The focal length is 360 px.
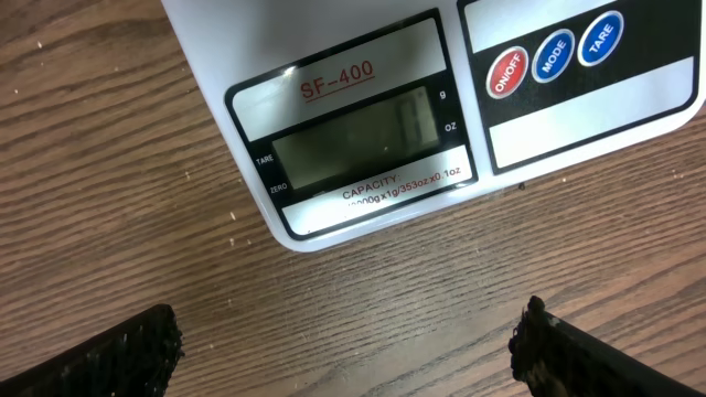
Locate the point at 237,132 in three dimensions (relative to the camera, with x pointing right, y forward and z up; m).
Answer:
(-0.037, 0.112, 0.021)

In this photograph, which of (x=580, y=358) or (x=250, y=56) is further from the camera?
(x=250, y=56)

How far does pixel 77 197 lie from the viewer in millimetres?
138

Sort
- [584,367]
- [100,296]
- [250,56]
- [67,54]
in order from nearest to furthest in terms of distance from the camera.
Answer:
[584,367] < [250,56] < [67,54] < [100,296]

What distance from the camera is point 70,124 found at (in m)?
0.131

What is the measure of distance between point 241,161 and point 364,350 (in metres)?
0.098

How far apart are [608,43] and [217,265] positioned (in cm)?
15.7

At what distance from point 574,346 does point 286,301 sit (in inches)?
4.25

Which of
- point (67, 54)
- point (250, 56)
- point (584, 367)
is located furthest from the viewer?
point (67, 54)

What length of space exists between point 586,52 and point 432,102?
0.048 meters

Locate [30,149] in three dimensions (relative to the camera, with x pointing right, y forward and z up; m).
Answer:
(-0.122, 0.133, 0.019)

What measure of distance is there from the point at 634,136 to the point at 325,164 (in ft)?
0.341

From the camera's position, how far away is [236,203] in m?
0.139

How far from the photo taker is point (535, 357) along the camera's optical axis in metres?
0.091

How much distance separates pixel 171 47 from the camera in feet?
0.407

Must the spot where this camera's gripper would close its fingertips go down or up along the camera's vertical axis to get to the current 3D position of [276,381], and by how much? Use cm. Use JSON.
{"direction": "down", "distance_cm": 4.9}

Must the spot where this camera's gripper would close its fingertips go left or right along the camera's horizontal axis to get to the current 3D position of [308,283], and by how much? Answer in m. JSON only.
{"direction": "left", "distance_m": 0.018}

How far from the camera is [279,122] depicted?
112mm

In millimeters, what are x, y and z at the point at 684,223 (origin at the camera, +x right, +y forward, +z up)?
(133, 143, -10)

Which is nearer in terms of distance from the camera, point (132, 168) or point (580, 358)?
point (580, 358)

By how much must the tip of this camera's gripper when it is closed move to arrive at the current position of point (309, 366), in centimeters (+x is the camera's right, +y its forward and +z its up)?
(-1.9, 6.4, -4.1)

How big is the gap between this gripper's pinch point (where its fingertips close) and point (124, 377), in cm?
5.2

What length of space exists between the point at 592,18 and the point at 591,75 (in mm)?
16

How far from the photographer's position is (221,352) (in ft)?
0.517

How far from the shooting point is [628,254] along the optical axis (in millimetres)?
146

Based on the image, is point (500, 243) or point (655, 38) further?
point (500, 243)

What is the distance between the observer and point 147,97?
0.128 m
